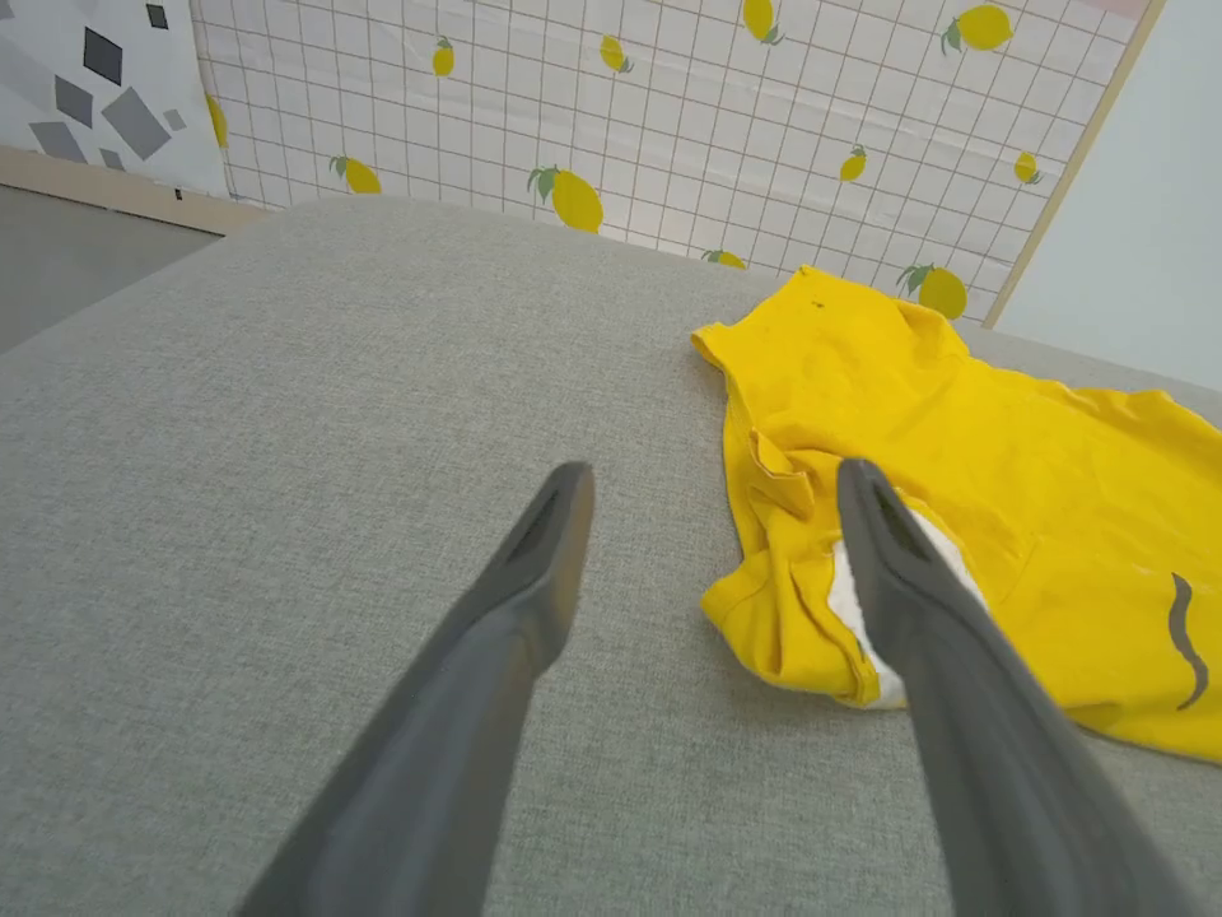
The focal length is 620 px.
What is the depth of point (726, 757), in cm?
18.5
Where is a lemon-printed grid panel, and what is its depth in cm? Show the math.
Pixel: (642, 115)
Opposite edges: (224, 161), (1072, 161)
Span in the image = 1072 - 224 = 848 px
Physical span ≈ 125.9 cm
Distance = focal length × physical span / span in the image = 620 × 125.9 / 848 = 92.0 cm
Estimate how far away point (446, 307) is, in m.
0.337
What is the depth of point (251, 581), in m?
0.197
